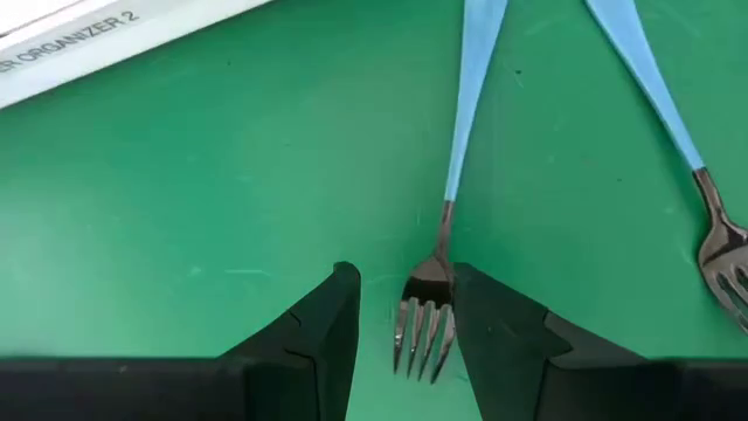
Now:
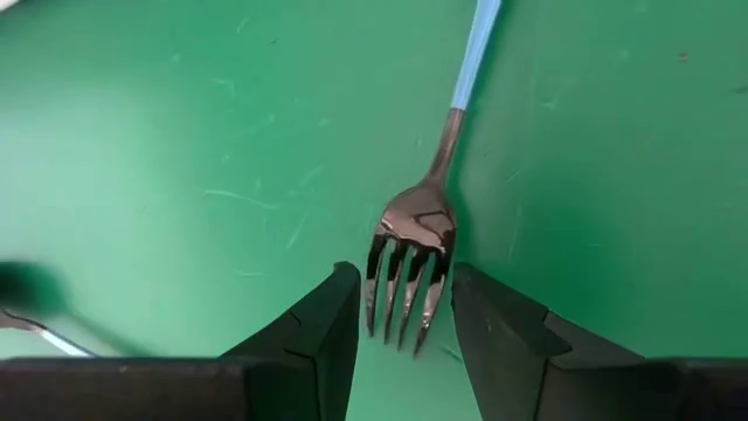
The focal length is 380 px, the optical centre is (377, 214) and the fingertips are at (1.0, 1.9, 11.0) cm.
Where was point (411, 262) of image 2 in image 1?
[428, 317]
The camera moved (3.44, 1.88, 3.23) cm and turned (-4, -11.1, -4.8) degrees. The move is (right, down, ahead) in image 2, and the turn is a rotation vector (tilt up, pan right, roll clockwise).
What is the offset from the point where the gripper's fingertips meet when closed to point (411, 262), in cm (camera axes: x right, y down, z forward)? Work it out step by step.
In image 1: (428, 317)
Lens distortion: small
Corrected for the turn = (428, 317) rotated by (4, 11.1, 4.8) degrees = (496, 300)
Disparity in x = 496 - 411 = 85 px
Pixels from centre = 496 - 377 = 119 px
Depth = (focal length * move right - pixels from centre * move ahead) / disparity = (380 * 3.44 - 119 * 3.23) / 85 = (1307.2 - 384.37) / 85 = 922.83 / 85 = 10.9 cm
Right of the camera = (x - centre x) * depth / focal length = (411 - 377) * 10.9 / 380 = 1.0 cm
Down from the camera = (y - centre y) * depth / focal length = (262 - 214) * 10.9 / 380 = 1.4 cm
From the fingertips = (right, down, depth) - fingertips = (1.0, 1.4, 10.9) - (1.0, 1.9, 11.0) = (0.0, -0.5, -0.1) cm
Is that point where the fingertips would close? yes
